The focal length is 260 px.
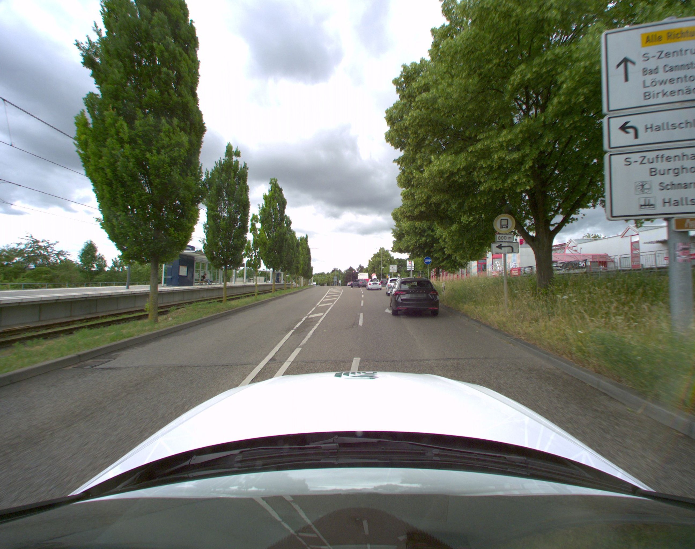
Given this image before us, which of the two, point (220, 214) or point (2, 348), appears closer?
point (2, 348)

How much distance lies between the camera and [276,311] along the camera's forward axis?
39.1 feet

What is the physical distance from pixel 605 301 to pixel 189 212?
12.6m

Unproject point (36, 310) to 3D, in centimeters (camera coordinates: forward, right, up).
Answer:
(1048, -1273, -149)

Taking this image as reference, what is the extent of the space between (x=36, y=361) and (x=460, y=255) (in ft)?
41.9

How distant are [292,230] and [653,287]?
2885cm

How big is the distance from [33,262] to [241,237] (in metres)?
55.6

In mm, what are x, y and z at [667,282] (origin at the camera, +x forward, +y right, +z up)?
(6991, 8477, -263)

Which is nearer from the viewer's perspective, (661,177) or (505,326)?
(661,177)

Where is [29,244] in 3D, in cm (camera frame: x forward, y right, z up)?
(4240, -5260, 455)

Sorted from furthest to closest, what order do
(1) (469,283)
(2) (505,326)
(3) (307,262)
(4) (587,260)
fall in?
(3) (307,262) > (4) (587,260) > (1) (469,283) > (2) (505,326)

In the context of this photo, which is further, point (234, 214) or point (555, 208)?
point (234, 214)

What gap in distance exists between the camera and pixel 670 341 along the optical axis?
3.16m

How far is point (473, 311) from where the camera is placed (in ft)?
29.1

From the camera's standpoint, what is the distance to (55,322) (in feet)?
35.0

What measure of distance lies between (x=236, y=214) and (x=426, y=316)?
11475 mm

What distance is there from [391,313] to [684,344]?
7003 mm

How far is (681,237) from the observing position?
28977 millimetres

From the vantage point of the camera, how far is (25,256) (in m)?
41.8

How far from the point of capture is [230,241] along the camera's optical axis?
14.8 metres

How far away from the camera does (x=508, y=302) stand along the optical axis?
757 centimetres

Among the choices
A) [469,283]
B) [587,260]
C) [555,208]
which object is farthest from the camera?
[587,260]

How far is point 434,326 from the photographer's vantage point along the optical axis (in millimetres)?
7822
